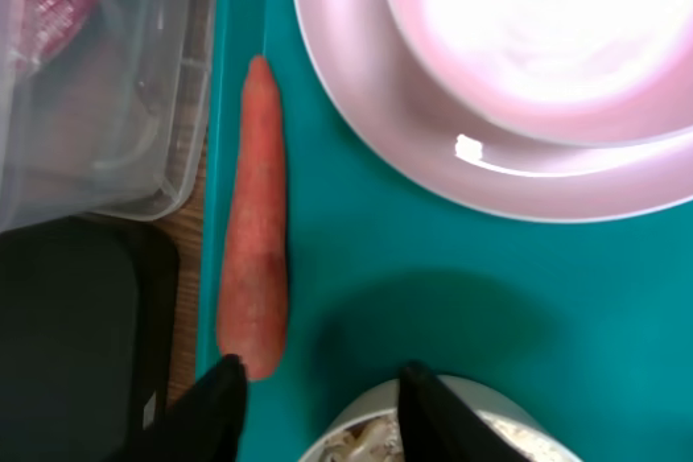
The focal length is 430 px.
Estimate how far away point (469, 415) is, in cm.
6.8
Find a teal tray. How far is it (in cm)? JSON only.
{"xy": [576, 314], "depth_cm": 16.7}
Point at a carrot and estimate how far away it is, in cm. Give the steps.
Pixel: (252, 288)
Opposite edges: (248, 376), (267, 67)
Apparent span = √((267 - 248)² + (376 - 67)²) = 310 px
Physical span ≈ 12.4 cm
Depth = focal length × physical span / apparent span = 430 × 12.4 / 310 = 17.2 cm
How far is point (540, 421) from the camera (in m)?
0.18
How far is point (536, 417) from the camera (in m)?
0.18
